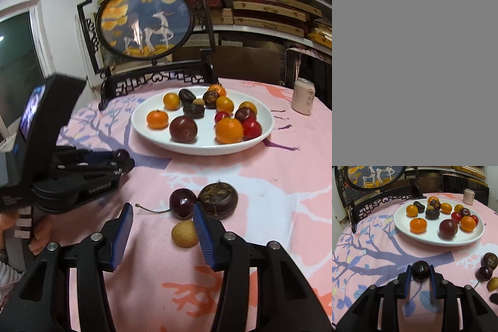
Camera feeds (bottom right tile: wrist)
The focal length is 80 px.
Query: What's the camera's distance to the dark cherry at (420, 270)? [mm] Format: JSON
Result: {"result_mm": 107}
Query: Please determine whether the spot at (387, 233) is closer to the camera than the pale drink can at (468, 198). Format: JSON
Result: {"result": true}
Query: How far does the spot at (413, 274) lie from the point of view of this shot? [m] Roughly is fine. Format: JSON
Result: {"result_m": 0.11}
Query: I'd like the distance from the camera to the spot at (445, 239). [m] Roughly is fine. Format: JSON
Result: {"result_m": 0.15}
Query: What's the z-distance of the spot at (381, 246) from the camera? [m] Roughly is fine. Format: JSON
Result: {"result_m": 0.18}
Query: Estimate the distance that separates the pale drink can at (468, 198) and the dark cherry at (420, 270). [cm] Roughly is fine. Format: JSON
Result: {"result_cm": 44}
